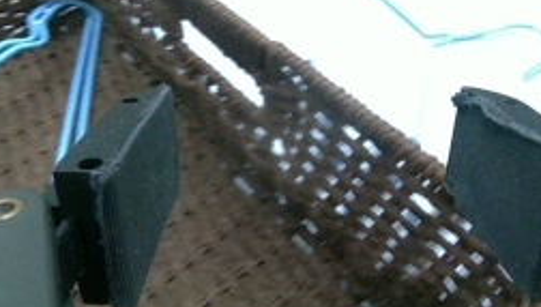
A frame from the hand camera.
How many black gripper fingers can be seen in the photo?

Two

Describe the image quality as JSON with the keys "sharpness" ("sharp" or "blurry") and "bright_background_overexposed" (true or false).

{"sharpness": "blurry", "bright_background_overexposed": true}

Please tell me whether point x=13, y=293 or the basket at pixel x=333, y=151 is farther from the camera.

The basket at pixel x=333, y=151.

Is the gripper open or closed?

Open

